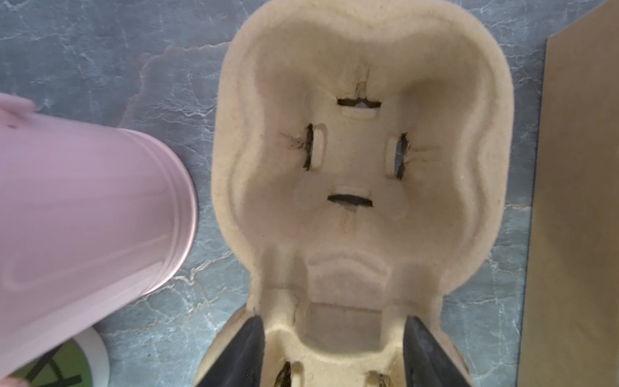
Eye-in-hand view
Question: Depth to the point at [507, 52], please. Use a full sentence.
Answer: Measured from the camera, the point at [507, 52] is 14.1cm away.

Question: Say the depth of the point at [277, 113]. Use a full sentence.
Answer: The point at [277, 113] has a depth from the camera of 11.9cm.

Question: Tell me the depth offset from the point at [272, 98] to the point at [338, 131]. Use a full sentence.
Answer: Along the depth axis, the point at [338, 131] lies beyond the point at [272, 98] by 2.8cm.

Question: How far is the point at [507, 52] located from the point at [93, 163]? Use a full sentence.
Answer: The estimated distance from the point at [93, 163] to the point at [507, 52] is 20.2cm.

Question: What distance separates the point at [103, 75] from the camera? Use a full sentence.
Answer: Relative to the camera, the point at [103, 75] sits at a depth of 17.4cm.

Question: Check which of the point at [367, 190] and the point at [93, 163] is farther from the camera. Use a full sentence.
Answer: Seen from the camera, of the point at [367, 190] and the point at [93, 163] the further one is the point at [367, 190].

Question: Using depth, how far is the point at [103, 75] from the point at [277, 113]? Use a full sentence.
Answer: The vector from the point at [103, 75] to the point at [277, 113] has a length of 12.6cm.

